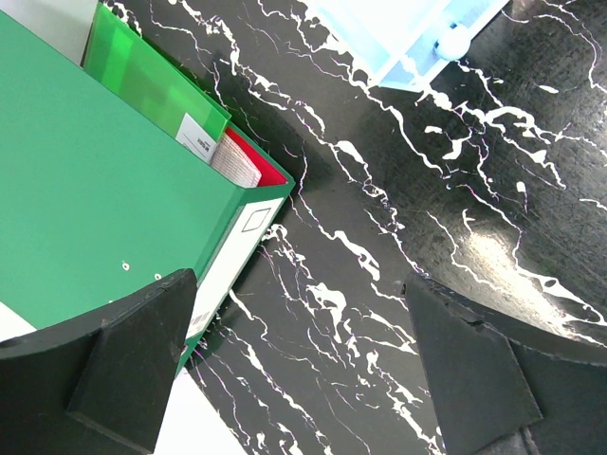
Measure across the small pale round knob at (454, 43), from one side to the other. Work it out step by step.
Real size: about 1.7 cm
Opposite edges: (443, 33), (465, 54)
Apparent size = sqrt((465 - 443)^2 + (54 - 33)^2) = 30 px
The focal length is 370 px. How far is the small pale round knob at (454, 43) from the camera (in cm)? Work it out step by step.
Distance from the camera = focal length * real size / apparent size = 370 * 1.7 / 30 = 21.0 cm
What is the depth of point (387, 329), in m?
0.31
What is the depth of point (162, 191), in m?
0.28
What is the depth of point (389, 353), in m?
0.31
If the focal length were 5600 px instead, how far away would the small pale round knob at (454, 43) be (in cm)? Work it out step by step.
Distance from the camera = focal length * real size / apparent size = 5600 * 1.7 / 30 = 317.3 cm
